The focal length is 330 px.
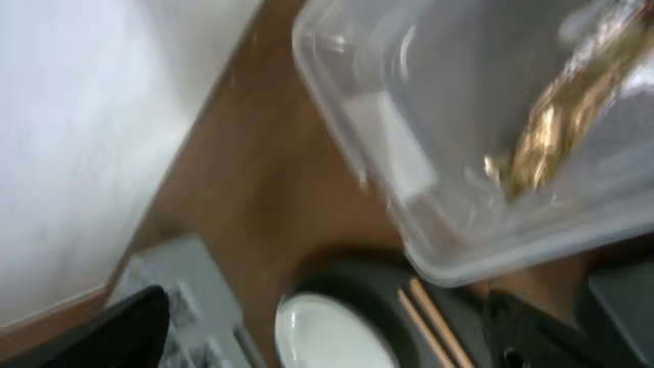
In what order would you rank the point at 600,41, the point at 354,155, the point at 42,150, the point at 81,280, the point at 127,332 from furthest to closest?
the point at 81,280 > the point at 42,150 > the point at 354,155 > the point at 600,41 > the point at 127,332

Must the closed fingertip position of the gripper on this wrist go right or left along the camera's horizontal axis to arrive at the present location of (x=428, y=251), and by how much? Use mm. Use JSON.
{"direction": "right", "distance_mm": 62}

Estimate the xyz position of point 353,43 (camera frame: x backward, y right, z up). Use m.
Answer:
(-0.261, 0.023, 0.110)

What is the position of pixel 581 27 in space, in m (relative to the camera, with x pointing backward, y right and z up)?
(-0.199, 0.157, 0.095)

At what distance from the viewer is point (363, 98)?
0.242 meters

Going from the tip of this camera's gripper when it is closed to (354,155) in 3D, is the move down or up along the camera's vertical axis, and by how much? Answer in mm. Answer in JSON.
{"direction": "up", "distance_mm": 52}

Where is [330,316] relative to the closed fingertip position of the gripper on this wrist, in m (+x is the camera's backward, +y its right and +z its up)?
(-0.303, 0.008, -0.126)

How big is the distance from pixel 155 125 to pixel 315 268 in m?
0.285

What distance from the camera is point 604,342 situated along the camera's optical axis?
0.230m

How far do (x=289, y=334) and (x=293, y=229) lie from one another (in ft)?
0.489

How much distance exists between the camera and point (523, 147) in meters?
0.207

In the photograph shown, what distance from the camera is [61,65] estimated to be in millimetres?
292

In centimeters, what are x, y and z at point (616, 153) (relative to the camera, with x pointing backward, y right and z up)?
(-20.4, 18.2, 1.8)

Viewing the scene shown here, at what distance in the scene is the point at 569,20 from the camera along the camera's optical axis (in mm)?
203

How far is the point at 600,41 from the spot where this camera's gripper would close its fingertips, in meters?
0.171

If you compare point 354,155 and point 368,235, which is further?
point 368,235

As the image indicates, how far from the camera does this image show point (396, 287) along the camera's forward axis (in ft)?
1.089

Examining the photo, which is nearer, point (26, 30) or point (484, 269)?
point (484, 269)

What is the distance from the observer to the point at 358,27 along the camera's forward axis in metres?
0.248

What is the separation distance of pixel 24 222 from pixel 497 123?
602mm

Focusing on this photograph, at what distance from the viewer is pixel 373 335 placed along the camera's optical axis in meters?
0.346

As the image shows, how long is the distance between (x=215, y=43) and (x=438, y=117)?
0.867 ft

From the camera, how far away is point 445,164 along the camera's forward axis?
0.876 ft

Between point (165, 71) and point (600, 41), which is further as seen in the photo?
point (165, 71)

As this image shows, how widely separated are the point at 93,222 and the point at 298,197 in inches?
16.64

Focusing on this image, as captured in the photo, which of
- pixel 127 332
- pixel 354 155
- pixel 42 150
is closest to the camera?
pixel 127 332

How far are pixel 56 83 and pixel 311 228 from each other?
0.947ft
